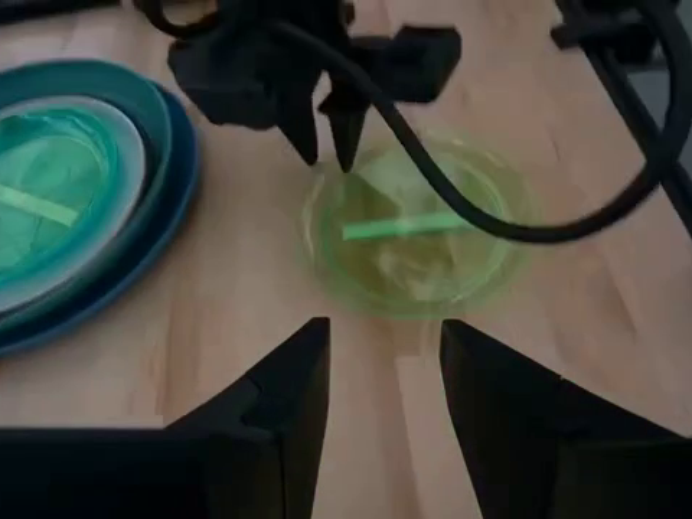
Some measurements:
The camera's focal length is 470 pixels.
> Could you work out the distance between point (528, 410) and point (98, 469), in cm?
5.4 cm
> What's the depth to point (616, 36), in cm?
39.0 cm
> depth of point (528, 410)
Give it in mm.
65 mm
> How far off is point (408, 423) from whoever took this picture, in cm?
25.2 cm
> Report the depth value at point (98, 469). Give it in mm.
34 mm
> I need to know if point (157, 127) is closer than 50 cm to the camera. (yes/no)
Yes
